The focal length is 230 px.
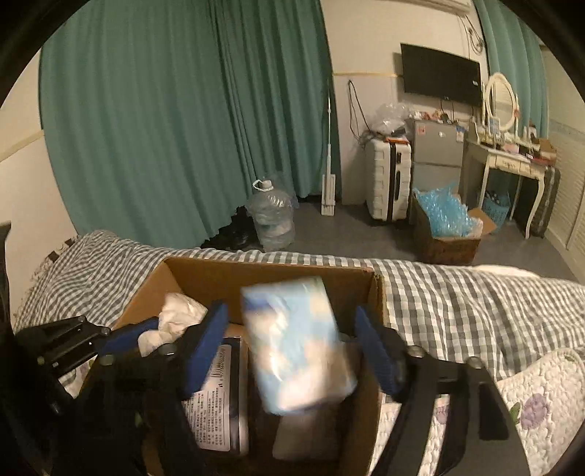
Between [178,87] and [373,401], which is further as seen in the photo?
[178,87]

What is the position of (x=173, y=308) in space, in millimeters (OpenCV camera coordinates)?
(-112, 59, 187)

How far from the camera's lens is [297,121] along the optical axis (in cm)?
166.6

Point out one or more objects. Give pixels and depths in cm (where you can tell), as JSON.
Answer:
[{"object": "white suitcase", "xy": [388, 179], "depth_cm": 135.3}, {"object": "dressing table", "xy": [512, 160]}, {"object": "white floral quilt", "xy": [541, 392]}, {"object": "grey checked blanket", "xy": [475, 304], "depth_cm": 22.3}, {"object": "blue tissue pack", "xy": [296, 344], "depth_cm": 11.5}, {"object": "box", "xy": [263, 274], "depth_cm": 19.0}]

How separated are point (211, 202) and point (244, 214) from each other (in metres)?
0.35

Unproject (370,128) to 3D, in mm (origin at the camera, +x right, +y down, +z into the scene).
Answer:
(601, -895, 1483)

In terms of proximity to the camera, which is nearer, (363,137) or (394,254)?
(394,254)

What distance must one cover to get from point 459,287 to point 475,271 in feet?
0.24

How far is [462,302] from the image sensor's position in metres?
0.23

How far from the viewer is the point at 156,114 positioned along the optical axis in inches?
36.84

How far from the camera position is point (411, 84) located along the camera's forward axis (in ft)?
3.89

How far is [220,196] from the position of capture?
1.67 m

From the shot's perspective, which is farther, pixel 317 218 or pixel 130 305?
pixel 317 218

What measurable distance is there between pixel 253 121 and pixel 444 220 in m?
1.64

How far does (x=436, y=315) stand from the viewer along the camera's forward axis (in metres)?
0.23

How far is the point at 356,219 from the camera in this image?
173.5 cm

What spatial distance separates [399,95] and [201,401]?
6.350 ft

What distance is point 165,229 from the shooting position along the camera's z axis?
1.16 metres
